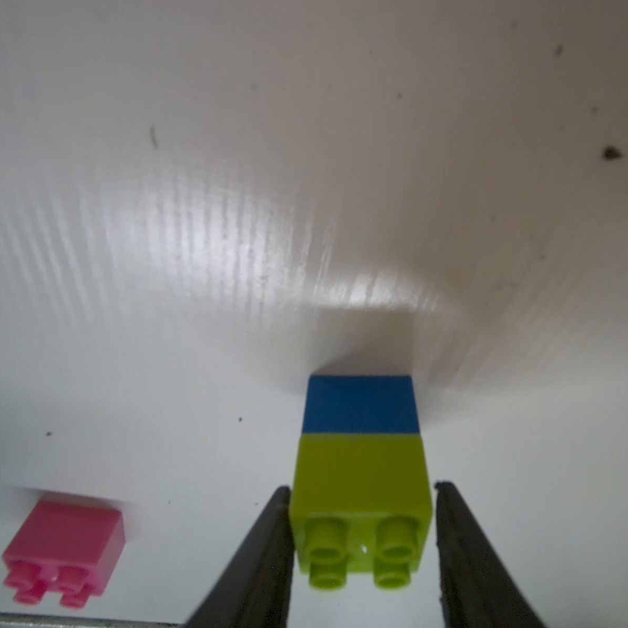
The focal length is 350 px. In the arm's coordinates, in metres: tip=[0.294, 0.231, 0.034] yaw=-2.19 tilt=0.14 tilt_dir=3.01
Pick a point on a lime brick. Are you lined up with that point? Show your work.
Lime brick: pixel (360, 484)
Spot straight below the gripper: (360, 510)
Gap right in the picture ≈ -0.001 m
Gap up in the picture ≈ 0.017 m
Picture right, in the arm's axes = (cos(yaw), sin(yaw)) = (cos(-2.19), sin(-2.19)) = (-0.580, -0.814)
Picture up, in the arm's axes = (-sin(yaw), cos(yaw)) = (0.814, -0.580)
Move = gap right × picture right + gap up × picture up = -0.001 × (-0.580, -0.814) + 0.017 × (0.814, -0.580) = (0.014, -0.009) m
New position = tip + move = (0.294, 0.231) + (0.014, -0.009) = (0.308, 0.222) m
Length of the move = √(0.014² + (-0.009)²) = 0.017 m
Lined up (within 0.02 m)? 0.017 < 0.02, so yes
